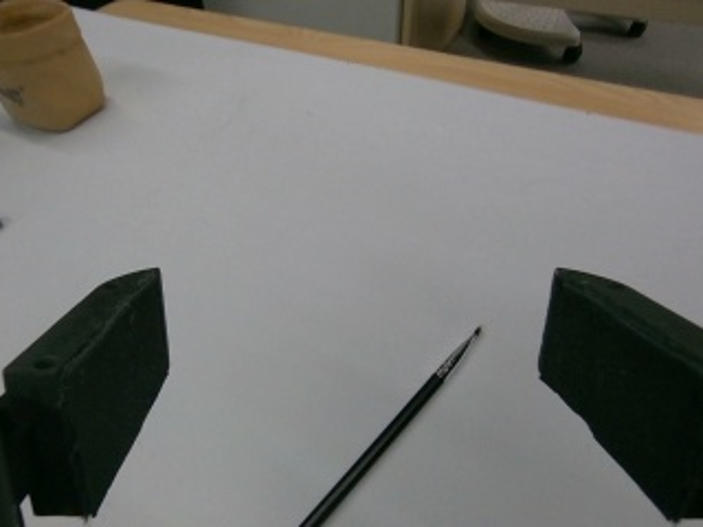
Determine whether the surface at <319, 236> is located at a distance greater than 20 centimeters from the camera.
yes

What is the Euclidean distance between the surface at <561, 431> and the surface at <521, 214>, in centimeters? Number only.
13.4

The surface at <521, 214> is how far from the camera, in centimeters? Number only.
29.2

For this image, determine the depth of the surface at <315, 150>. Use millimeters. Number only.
339

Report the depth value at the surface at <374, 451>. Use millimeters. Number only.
194

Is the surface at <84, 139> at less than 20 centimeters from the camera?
no

